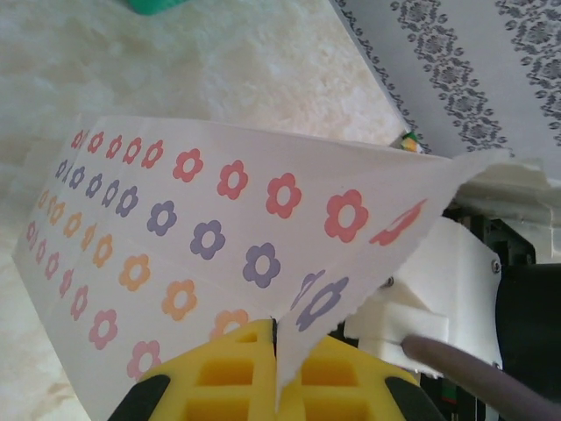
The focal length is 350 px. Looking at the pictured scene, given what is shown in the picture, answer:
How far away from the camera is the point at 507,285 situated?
0.137m

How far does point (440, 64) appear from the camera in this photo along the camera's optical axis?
58.9 centimetres

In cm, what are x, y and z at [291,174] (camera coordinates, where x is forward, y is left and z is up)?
(12.3, -0.6, 1.4)

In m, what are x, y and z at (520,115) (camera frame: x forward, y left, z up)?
(0.566, -0.408, 0.163)

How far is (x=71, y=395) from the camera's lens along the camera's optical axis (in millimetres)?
290

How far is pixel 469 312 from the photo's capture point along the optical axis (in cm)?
12.3

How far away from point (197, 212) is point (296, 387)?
4.04 inches

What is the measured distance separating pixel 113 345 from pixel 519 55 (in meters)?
0.644

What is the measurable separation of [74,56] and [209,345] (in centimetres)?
35.5

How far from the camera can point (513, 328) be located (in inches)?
5.04

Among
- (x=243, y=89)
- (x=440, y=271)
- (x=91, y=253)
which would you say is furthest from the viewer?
(x=243, y=89)

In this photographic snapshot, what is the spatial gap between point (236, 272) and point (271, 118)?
0.356m

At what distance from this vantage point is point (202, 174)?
0.159m

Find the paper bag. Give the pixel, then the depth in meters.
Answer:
(219,219), 0.141 meters

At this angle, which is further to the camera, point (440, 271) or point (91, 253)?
point (91, 253)

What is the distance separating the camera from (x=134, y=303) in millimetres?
158

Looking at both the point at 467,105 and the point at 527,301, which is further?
the point at 467,105

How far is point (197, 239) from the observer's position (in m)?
0.145
